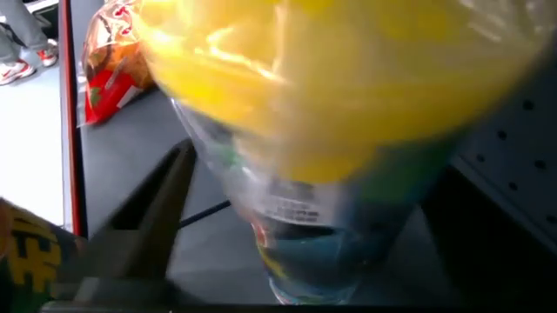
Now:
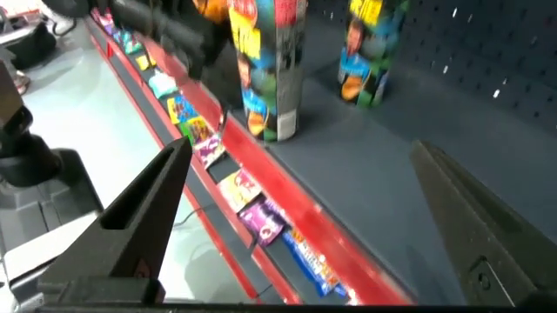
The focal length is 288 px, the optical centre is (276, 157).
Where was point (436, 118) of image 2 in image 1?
out of view
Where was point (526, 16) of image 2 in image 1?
out of view
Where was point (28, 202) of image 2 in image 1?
out of view
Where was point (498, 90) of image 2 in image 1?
out of view
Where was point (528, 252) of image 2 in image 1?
on the gripper
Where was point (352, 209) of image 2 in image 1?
out of view
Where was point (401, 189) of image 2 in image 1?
out of view
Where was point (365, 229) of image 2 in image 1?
out of view
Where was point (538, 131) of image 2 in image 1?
out of view
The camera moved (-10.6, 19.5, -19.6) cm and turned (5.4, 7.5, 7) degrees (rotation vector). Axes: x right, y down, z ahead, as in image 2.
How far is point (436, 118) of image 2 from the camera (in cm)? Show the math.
In image 1: out of view, so can't triangulate
Depth ≈ 36.9 cm
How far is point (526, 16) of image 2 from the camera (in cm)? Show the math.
In image 1: out of view, so can't triangulate
Depth ≈ 31.9 cm
